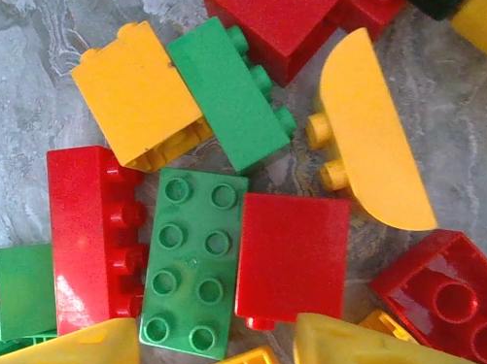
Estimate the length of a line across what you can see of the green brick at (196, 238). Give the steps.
Real size: about 6.1 cm
Edges: (182, 350), (205, 173)
Size in pixels = sqrt((205 - 182)^2 + (350 - 173)^2) = 178 px
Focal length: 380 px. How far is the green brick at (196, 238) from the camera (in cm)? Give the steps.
Distance = focal length * real size / size in pixels = 380 * 6.1 / 178 = 13.0 cm
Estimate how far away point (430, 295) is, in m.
0.118
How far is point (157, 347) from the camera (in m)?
0.152
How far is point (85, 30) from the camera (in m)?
0.162
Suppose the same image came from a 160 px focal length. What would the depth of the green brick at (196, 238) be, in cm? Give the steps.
Distance = focal length * real size / size in pixels = 160 * 6.1 / 178 = 5.5 cm
